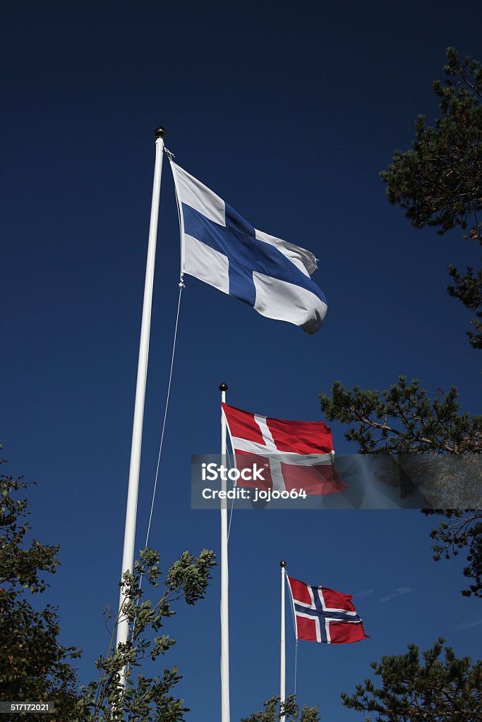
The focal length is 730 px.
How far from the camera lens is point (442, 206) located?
623 inches

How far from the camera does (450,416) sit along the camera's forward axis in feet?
47.2

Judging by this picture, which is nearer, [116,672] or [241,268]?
[116,672]

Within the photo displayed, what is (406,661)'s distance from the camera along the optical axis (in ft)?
43.0

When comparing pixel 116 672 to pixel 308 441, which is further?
pixel 308 441

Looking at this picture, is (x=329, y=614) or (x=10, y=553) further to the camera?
(x=329, y=614)

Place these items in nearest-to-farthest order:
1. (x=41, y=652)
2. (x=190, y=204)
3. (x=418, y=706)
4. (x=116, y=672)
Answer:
(x=116, y=672) → (x=41, y=652) → (x=190, y=204) → (x=418, y=706)

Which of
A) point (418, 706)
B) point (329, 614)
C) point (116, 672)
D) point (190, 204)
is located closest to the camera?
point (116, 672)

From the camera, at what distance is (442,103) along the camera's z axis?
50.8 ft

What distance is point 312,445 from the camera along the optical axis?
48.9 ft

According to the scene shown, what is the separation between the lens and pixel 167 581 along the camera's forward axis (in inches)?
241

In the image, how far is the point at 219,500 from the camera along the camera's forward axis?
46.8 ft

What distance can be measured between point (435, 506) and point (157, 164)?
8993 mm

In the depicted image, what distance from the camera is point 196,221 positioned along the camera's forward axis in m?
10.6

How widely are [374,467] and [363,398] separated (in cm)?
144

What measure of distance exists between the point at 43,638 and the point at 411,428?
9464mm

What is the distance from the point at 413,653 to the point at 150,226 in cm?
910

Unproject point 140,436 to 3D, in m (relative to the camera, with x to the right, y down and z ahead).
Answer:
(-1.10, 0.83, 7.94)

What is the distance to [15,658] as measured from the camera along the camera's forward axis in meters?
6.22

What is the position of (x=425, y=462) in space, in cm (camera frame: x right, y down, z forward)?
(367, 202, 1446)

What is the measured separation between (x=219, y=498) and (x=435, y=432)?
4416mm

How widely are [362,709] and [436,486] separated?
449cm

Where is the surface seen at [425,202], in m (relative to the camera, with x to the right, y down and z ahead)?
(4.03, -3.47, 15.80)
